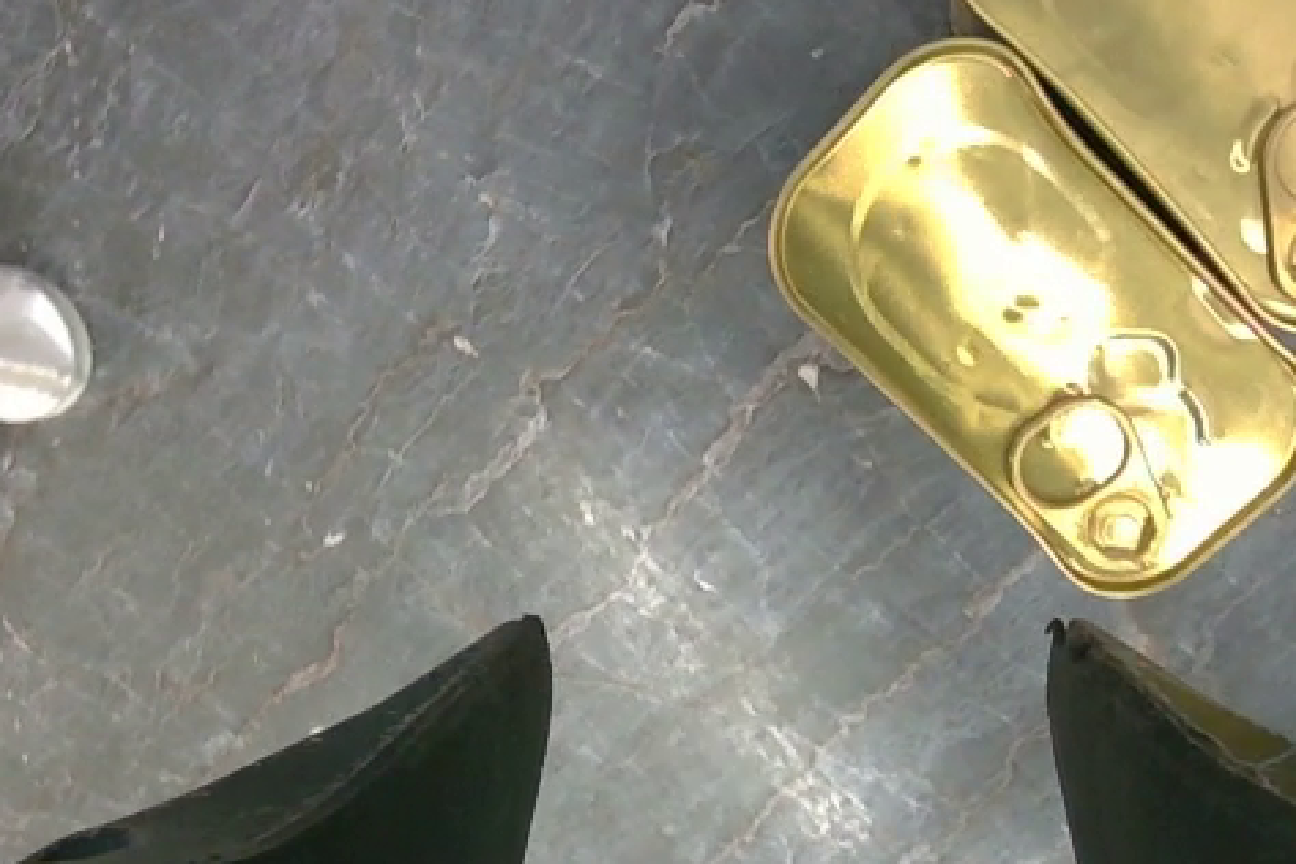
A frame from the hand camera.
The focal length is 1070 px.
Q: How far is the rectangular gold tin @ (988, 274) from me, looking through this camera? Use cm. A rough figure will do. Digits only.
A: 18
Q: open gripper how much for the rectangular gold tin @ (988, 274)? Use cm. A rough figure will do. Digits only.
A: 5
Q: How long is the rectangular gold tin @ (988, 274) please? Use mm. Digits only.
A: 100
